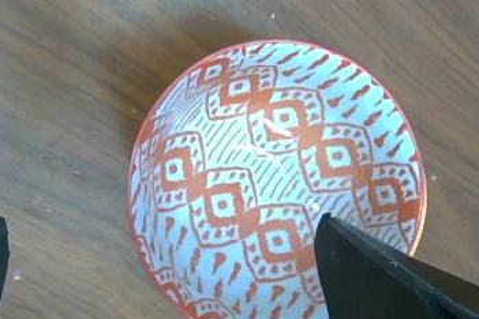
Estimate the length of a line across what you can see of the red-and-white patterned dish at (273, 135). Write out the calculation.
True span ≈ 11.8 cm
Edge pixels: (163, 294), (379, 81)
Apparent span = √((379 - 163)² + (294 - 81)²) = 303 px
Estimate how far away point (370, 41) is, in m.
0.292
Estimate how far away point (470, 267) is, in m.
0.363
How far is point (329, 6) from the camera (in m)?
0.280
